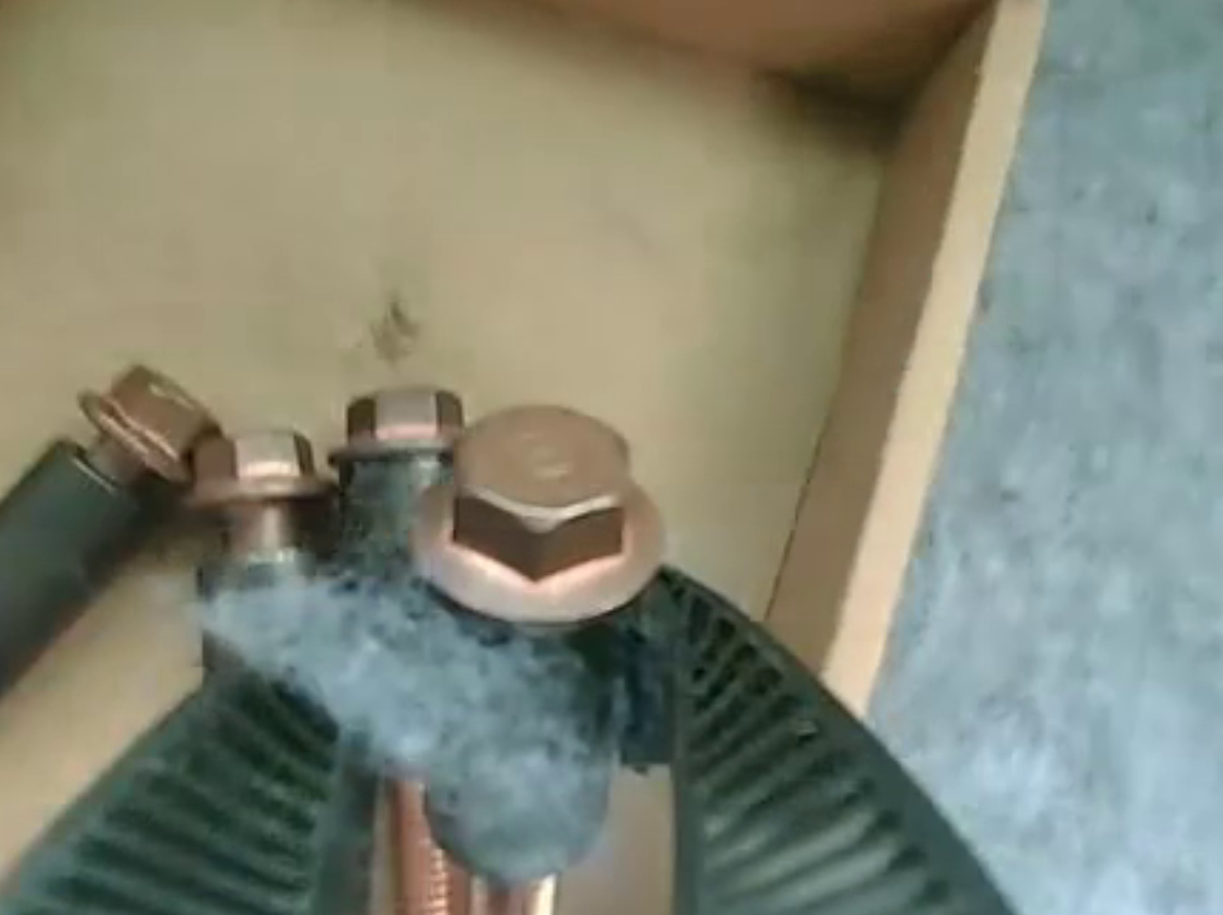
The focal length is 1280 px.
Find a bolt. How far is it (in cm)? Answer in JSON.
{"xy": [540, 534], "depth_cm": 10.5}
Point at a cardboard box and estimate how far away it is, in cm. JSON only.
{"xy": [286, 78], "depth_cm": 20.8}
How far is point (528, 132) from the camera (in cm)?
20.6
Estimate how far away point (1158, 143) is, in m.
0.21
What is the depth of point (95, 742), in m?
0.18
